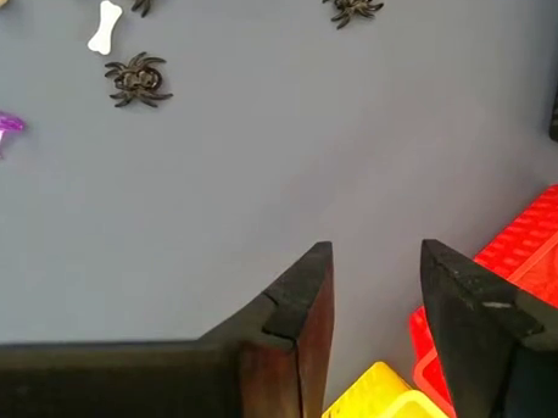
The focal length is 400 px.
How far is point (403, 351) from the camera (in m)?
0.243
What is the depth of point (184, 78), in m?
0.206
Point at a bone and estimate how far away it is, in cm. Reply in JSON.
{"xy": [104, 24], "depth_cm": 19.4}
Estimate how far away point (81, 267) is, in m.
0.209
